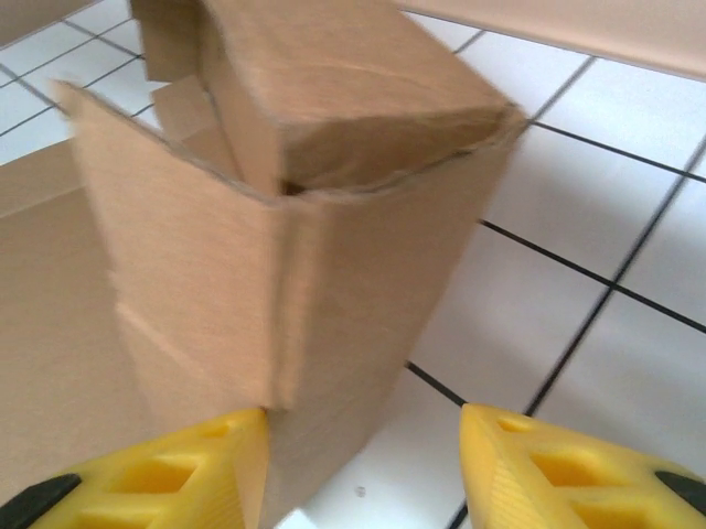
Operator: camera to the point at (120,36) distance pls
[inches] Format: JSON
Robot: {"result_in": 19.8}
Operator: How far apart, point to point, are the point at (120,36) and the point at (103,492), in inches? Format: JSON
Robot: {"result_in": 23.1}
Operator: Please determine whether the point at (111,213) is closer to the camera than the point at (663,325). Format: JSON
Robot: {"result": true}
